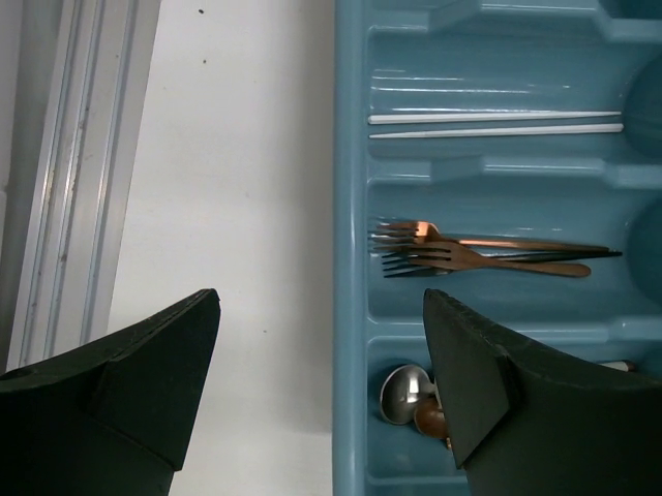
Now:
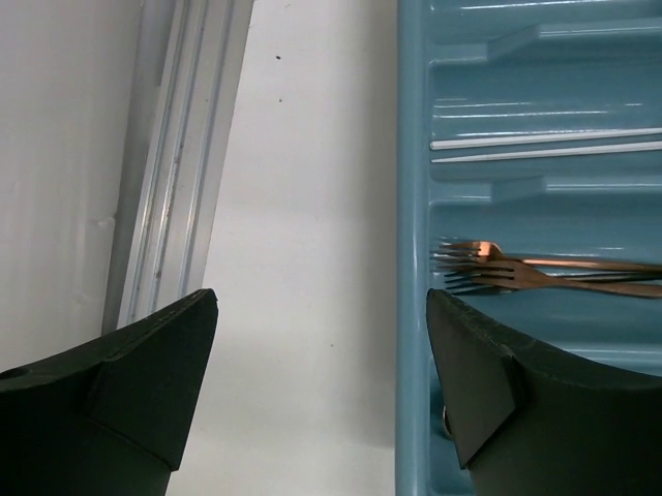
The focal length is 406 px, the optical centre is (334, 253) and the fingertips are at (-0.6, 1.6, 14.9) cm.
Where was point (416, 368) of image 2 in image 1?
[353, 355]
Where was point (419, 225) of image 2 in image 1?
[357, 204]
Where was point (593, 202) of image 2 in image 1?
[527, 183]
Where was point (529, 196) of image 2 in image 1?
[466, 176]
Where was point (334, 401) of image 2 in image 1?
[268, 389]
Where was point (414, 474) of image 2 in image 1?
[351, 464]
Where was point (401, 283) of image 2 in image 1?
[338, 266]
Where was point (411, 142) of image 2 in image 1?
[349, 114]
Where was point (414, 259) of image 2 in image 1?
[351, 240]
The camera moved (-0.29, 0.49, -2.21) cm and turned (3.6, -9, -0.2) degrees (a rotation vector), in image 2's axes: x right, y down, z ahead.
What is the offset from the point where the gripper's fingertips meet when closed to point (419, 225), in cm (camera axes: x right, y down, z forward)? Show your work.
Same point in image 1: (357, 204)
Lens distortion: small
Corrected for the turn = (357, 204) rotated by (-3.6, 9, 0.2) degrees = (422, 229)
Shift in y = 229 - 225 = 4 px, too small to triangulate
Depth: about 28.5 cm
Right of the camera = (x - centre x) * depth / focal length = (419 - 334) * 28.5 / 406 = 6.0 cm
Down from the camera = (y - centre y) * depth / focal length = (225 - 253) * 28.5 / 406 = -2.0 cm
Offset = (right, down, depth) - fingertips = (6.0, -2.0, 28.5) - (-0.6, 1.6, 14.9) = (6.6, -3.6, 13.6) cm
Between the fingers? no
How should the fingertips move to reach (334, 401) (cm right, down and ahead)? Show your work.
Same point in image 1: (268, 389)
Lens distortion: small
Corrected for the turn = (268, 389) rotated by (-3.6, 9, 0.2) degrees = (331, 416)
Shift in y = 416 - 401 = 15 px
Pixels from centre = 416 - 253 = 163 px
Depth = (focal length * move down - pixels from centre * move ahead) / shift = (406 * 0.49 - 163 * (-2.21)) / 15 = (198.94 - (-360.23)) / 15 = 559.17 / 15 = 37.3 cm
Right of the camera = (x - centre x) * depth / focal length = (334 - 334) * 37.3 / 406 = 0.0 cm
Down from the camera = (y - centre y) * depth / focal length = (401 - 253) * 37.3 / 406 = 13.6 cm
Offset = (right, down, depth) - fingertips = (0.0, 13.6, 37.3) - (-0.6, 1.6, 14.9) = (0.6, 12.0, 22.4) cm
Between the fingers? no
